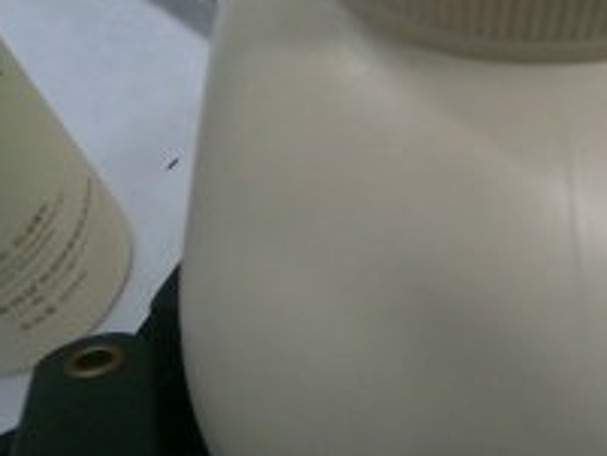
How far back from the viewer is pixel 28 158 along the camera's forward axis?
184 mm

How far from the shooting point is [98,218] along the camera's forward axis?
0.223 m

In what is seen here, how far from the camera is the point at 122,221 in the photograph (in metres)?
0.246

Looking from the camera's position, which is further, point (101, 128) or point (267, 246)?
point (101, 128)

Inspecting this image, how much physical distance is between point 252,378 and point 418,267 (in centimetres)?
2.0

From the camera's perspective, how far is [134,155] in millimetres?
274

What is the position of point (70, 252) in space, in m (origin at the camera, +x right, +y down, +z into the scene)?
(-0.068, 0.007, 0.210)

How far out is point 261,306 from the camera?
0.220ft

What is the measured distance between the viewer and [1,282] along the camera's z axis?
193 mm

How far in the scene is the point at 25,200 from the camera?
0.186m

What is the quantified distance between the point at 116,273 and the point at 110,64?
108 millimetres

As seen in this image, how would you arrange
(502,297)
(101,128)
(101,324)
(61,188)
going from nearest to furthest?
(502,297), (61,188), (101,324), (101,128)

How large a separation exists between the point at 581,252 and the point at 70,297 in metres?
0.189

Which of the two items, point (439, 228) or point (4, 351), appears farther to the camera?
point (4, 351)

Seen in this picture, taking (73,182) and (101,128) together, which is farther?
(101,128)

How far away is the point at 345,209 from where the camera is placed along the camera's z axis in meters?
0.064

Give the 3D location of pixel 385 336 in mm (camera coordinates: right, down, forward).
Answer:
(8, 10, 61)

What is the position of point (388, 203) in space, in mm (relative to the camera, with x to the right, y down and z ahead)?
(8, -2, 62)

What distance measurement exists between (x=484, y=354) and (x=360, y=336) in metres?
0.012

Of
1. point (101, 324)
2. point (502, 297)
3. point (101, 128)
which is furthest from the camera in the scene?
point (101, 128)

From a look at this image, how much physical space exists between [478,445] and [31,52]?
0.301 meters

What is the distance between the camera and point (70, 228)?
0.207m

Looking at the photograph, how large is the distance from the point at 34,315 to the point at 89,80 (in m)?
0.125
